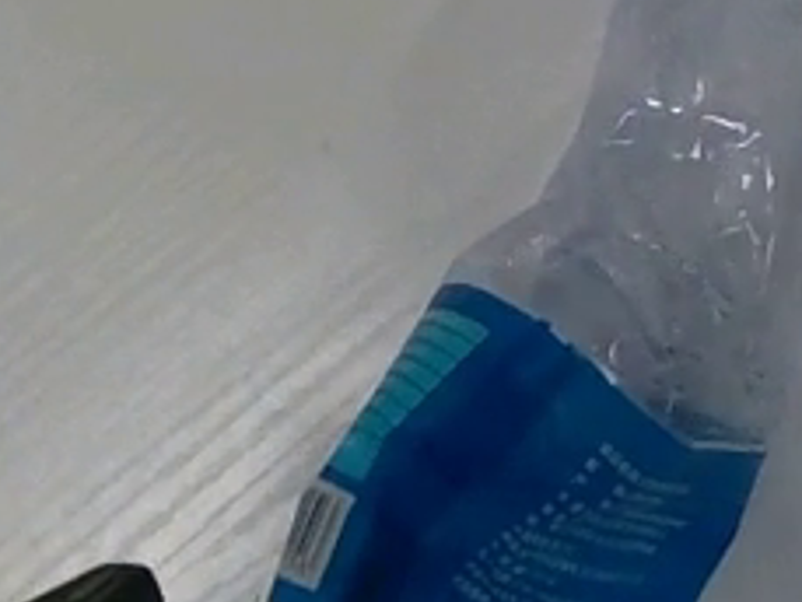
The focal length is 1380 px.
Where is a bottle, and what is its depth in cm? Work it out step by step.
Location: (506, 544)
Edge pixels: (455, 267), (771, 426)
Size in the image = sqrt((771 - 455)^2 + (426 - 267)^2) = 354 px
True size: about 6.2 cm
Distance = focal length * true size / size in the image = 1380 * 6.2 / 354 = 24.2 cm
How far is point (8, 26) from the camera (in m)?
0.27
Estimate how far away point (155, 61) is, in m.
0.27
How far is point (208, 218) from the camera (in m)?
0.27
